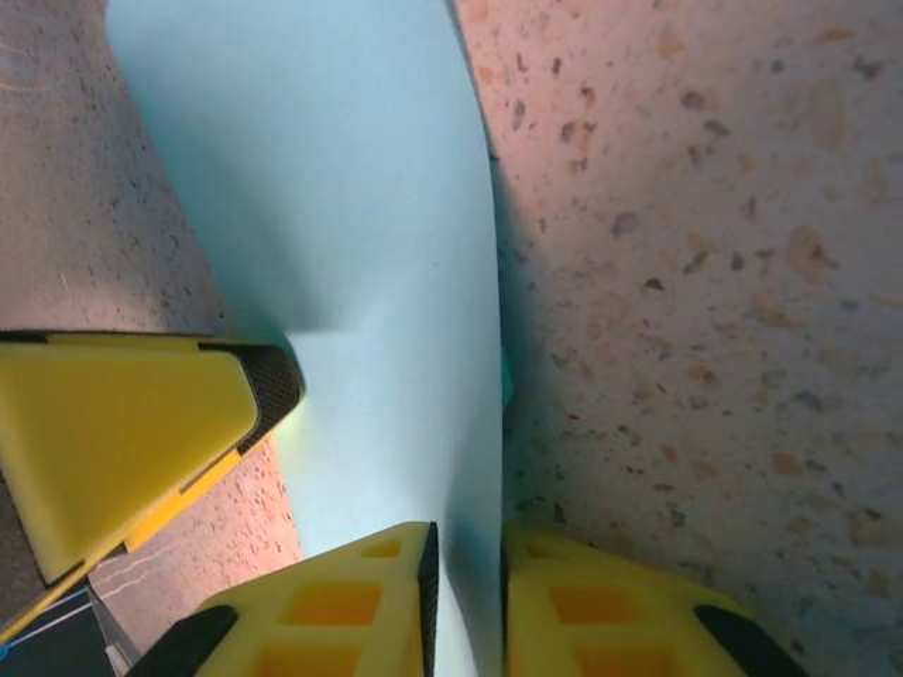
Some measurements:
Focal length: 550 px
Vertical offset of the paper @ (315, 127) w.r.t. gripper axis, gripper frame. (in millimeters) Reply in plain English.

It's 63 mm up.

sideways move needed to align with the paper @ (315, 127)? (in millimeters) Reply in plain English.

That's 27 mm to the left.

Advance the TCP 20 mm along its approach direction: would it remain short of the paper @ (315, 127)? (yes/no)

Yes.

